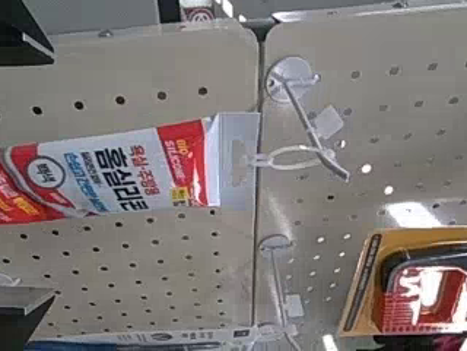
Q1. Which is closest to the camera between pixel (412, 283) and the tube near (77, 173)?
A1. The tube near (77, 173).

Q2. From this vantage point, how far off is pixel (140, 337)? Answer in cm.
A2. 24 cm.

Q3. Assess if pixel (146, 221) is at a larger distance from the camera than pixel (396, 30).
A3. Yes.

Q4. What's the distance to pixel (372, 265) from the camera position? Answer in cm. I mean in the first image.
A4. 26 cm.

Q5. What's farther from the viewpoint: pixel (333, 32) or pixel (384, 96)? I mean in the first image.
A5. Pixel (384, 96).

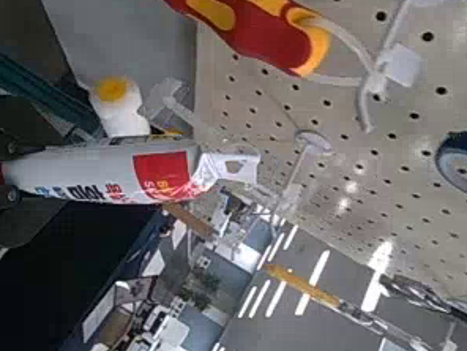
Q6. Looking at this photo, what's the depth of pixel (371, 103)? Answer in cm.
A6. 27 cm.

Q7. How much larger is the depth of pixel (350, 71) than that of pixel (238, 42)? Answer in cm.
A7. 10 cm.

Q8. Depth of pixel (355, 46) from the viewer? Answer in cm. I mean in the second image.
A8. 14 cm.

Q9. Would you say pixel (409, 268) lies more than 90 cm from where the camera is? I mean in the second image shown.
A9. No.

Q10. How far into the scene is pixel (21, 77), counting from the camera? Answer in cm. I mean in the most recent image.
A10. 24 cm.

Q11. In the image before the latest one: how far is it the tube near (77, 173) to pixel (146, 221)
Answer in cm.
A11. 16 cm.

